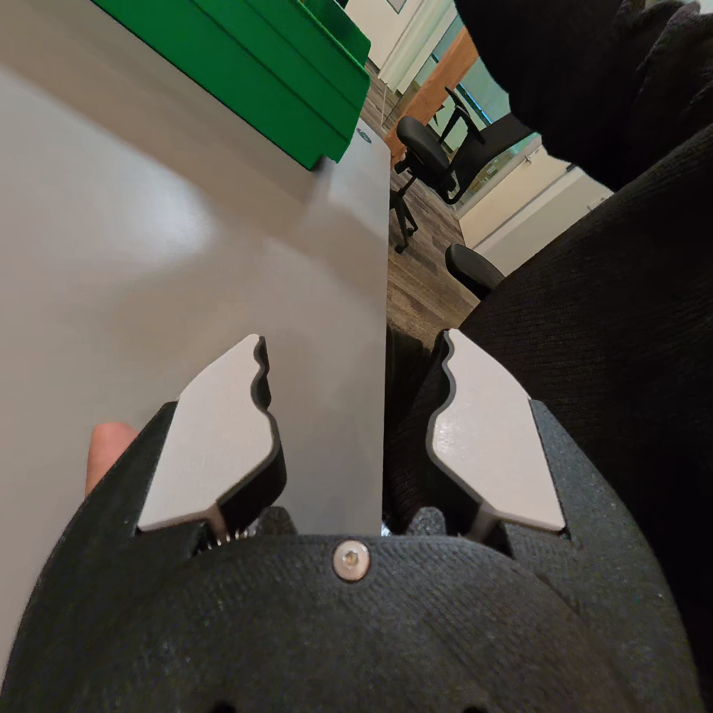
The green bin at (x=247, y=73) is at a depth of 26.4cm.
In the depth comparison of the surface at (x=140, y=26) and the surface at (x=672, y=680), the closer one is the surface at (x=672, y=680).
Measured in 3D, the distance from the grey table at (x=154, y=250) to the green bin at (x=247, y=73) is 21.5cm.
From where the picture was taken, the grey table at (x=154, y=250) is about 16.6cm away.
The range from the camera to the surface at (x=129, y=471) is 6.9cm.
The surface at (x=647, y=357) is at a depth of 19.4cm.
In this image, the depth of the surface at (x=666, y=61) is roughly 25.0cm.
